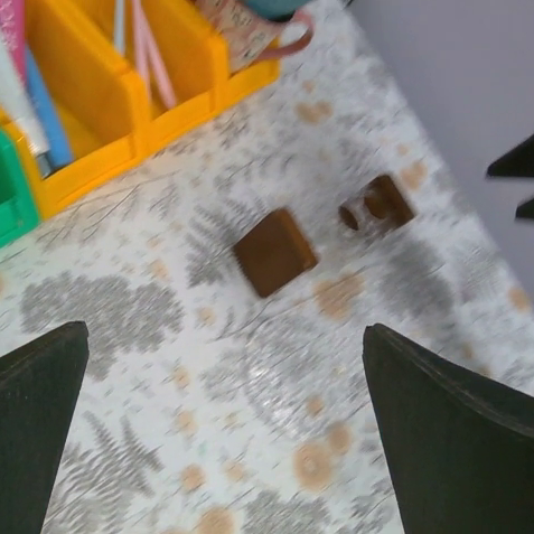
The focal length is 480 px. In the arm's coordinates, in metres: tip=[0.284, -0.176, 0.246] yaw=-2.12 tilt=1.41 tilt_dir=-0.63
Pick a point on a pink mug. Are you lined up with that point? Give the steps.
Pink mug: at (249, 30)
Where the gripper would land if it went straight down: (68, 446)
Gap right in the picture ≈ 0.086 m
Gap up in the picture ≈ 0.379 m
Picture right, in the arm's axes = (cos(yaw), sin(yaw)) = (cos(-2.12), sin(-2.12)) = (-0.522, -0.853)
Picture up, in the arm's axes = (-sin(yaw), cos(yaw)) = (0.853, -0.522)
Move = gap right * picture right + gap up * picture up = 0.086 * (-0.522, -0.853) + 0.379 * (0.853, -0.522) = (0.278, -0.271) m
Target = tip + move = (0.284, -0.176) + (0.278, -0.271) = (0.562, -0.447) m
Length of the move = sqrt(0.278^2 + (-0.271)^2) = 0.388 m
Lined up (within 0.02 m)? 0.388 >= 0.02, so no
